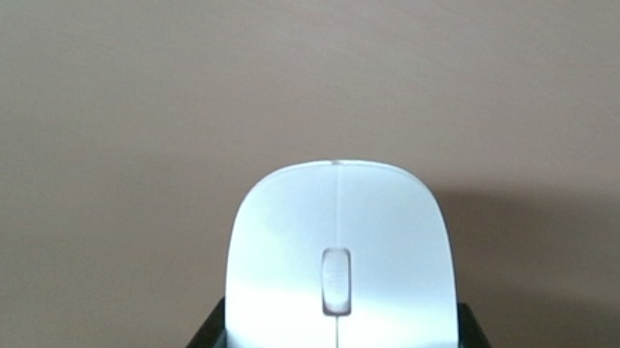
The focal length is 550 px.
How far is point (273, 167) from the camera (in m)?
0.26
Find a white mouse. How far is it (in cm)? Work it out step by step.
Position in the image: (341, 304)
Endpoints: (225, 306), (455, 306)
Size in pixels = 455 − 225 = 230 px
True size ≈ 5.8 cm
Distance = focal length × true size ÷ size in pixels = 550 × 5.8 ÷ 230 = 13.9 cm
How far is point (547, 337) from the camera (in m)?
0.25
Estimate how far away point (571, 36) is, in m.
0.24
